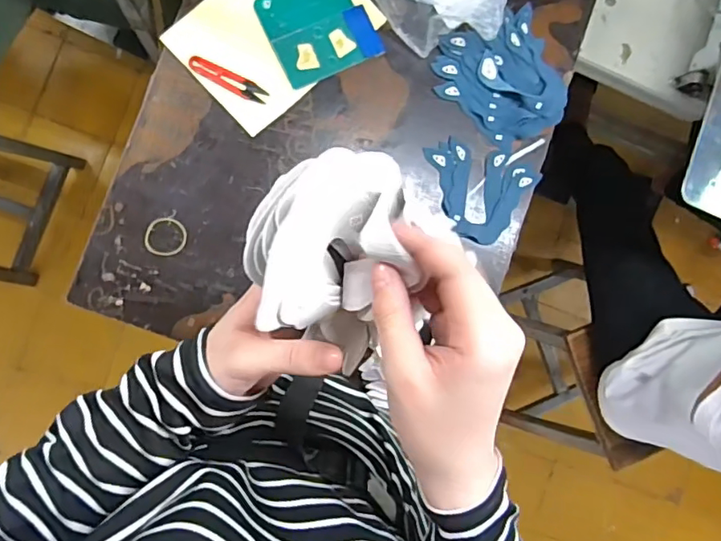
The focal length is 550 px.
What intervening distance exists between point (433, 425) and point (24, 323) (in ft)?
4.583

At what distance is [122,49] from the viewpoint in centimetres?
126.8

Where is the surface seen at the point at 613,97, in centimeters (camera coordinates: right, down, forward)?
(65.2, -44.6, 140.0)

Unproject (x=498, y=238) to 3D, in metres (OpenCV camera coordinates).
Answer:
(0.179, -0.042, 0.710)

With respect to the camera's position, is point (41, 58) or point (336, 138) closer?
point (336, 138)

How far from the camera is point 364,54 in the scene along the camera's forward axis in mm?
677

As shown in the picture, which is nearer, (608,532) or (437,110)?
(437,110)

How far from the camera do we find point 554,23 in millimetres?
717

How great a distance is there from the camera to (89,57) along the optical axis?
1.272 metres

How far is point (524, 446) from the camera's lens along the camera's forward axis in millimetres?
1511

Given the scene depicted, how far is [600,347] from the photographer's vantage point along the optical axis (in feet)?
3.149

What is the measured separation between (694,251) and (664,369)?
0.886m

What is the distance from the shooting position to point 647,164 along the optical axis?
4.698ft

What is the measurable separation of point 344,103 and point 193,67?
0.187 m

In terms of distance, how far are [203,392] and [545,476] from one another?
1424 mm

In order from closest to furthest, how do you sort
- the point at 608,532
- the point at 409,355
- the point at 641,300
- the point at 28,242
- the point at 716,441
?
the point at 409,355 < the point at 716,441 < the point at 641,300 < the point at 28,242 < the point at 608,532

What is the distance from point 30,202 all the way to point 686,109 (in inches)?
51.81

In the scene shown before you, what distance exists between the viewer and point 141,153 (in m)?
0.634

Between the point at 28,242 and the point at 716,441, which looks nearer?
the point at 716,441

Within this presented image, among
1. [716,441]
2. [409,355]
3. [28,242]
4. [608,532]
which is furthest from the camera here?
[608,532]

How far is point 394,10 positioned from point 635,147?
40.27 inches

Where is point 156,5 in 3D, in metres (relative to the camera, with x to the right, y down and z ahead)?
(-0.285, -0.371, 0.742)

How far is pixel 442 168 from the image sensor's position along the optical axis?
694 mm
